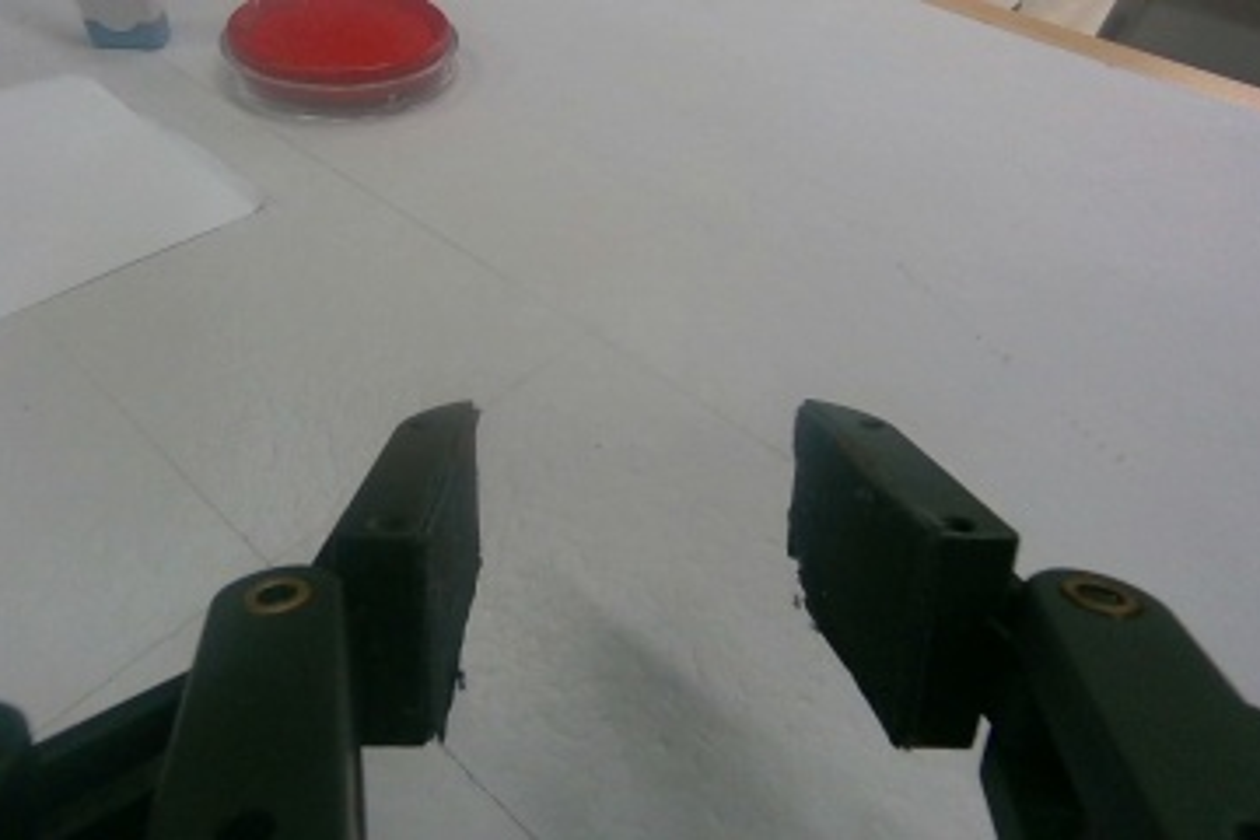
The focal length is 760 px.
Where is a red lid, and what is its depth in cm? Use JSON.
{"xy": [330, 43], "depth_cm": 25.3}
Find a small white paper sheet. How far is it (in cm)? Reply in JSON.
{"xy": [12, 190], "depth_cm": 20.9}
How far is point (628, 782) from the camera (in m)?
0.12
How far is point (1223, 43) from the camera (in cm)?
125.6
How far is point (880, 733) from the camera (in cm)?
12.6
